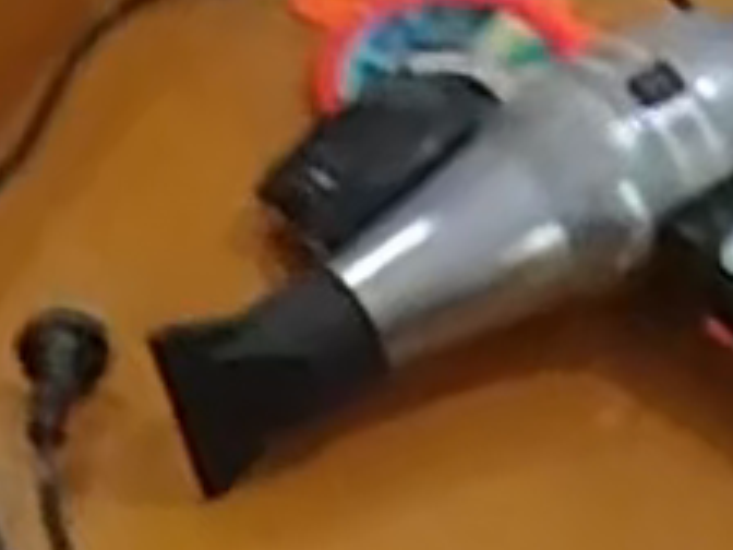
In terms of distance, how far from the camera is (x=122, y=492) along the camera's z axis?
77.5cm

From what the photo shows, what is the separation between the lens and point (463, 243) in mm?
785

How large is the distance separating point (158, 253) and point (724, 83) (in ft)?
0.723

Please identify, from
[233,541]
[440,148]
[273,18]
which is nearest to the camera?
[233,541]

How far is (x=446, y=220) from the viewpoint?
790 mm

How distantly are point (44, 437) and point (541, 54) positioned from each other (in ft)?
0.875

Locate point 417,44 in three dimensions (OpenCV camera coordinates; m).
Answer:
(0.020, -0.092, 0.911)

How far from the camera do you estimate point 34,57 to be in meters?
0.872

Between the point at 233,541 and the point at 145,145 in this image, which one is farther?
the point at 145,145

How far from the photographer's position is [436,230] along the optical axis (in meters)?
0.789

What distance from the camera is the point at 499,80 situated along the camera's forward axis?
2.868ft

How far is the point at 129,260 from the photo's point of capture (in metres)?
0.857

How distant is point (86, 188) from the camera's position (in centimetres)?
86.4

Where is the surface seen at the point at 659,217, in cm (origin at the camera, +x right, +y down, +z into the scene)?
(10.0, -2.0, 78.7)

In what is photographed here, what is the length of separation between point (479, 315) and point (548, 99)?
0.089m

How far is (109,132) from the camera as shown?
0.875 meters

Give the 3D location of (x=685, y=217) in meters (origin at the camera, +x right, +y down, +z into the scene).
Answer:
(0.108, -0.020, 0.784)

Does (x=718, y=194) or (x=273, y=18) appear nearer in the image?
(x=718, y=194)

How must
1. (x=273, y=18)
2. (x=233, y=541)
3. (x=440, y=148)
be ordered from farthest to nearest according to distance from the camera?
(x=273, y=18)
(x=440, y=148)
(x=233, y=541)

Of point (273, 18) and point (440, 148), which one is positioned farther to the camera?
point (273, 18)

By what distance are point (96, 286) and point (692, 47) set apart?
23.5cm

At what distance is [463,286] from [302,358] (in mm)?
61

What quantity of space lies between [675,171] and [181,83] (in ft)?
0.704
